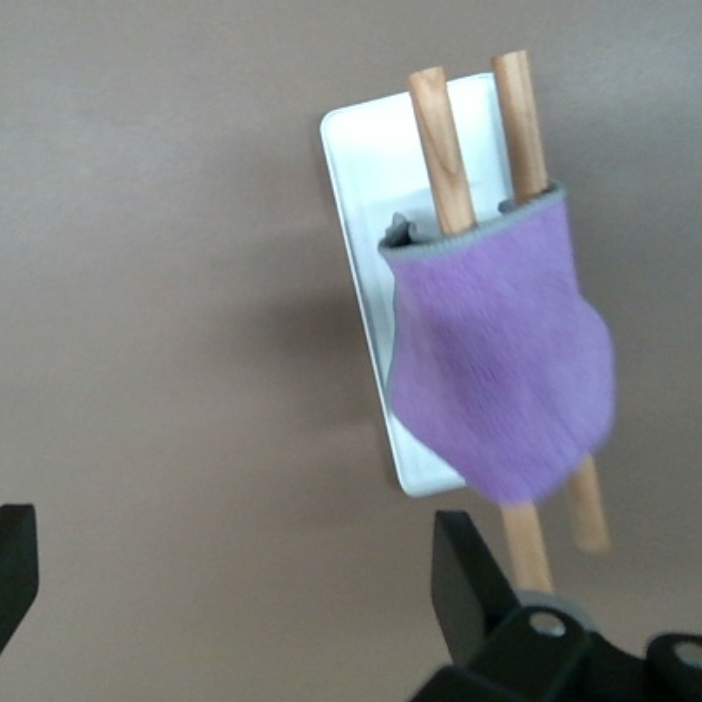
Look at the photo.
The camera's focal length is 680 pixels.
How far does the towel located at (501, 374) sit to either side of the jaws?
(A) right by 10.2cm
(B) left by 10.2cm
A
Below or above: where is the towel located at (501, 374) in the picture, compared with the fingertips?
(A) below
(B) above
B
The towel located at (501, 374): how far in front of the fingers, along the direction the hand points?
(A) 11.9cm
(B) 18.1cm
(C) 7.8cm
A
